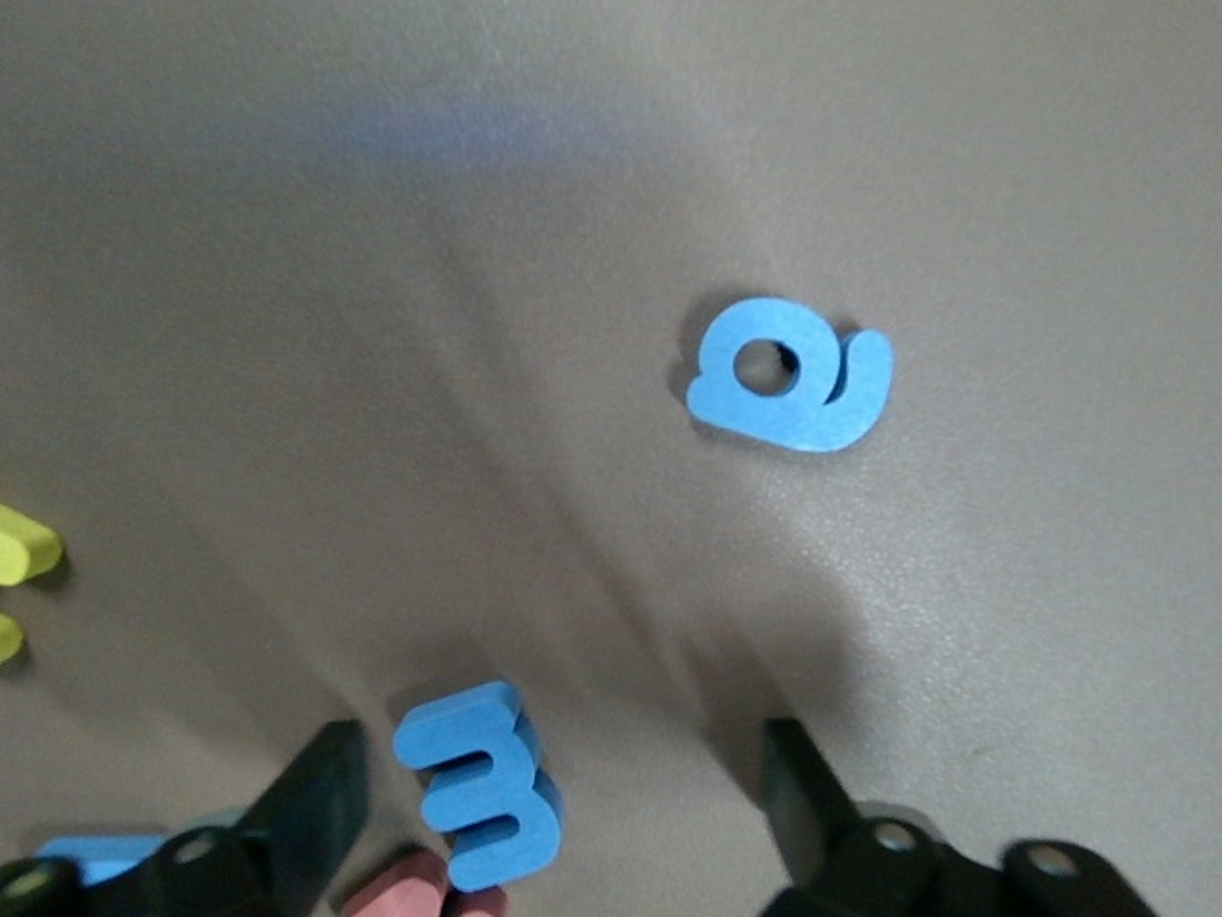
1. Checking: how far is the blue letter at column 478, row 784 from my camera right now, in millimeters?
about 138 mm
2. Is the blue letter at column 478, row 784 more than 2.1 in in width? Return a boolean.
false
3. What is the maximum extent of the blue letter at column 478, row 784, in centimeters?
about 3.8 cm
